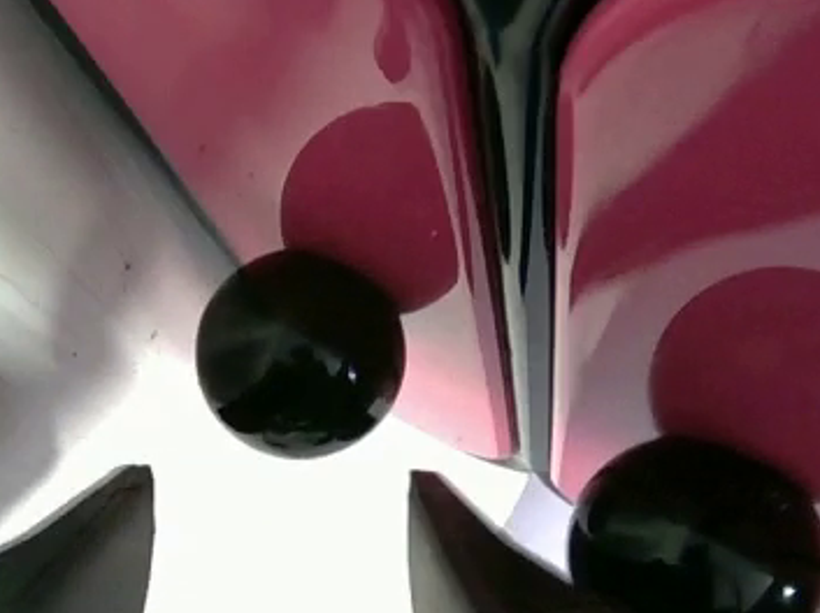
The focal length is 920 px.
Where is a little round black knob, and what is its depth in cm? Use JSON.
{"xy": [298, 354], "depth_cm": 11.8}
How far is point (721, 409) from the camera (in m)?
0.10
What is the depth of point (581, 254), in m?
0.09
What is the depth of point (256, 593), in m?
0.28
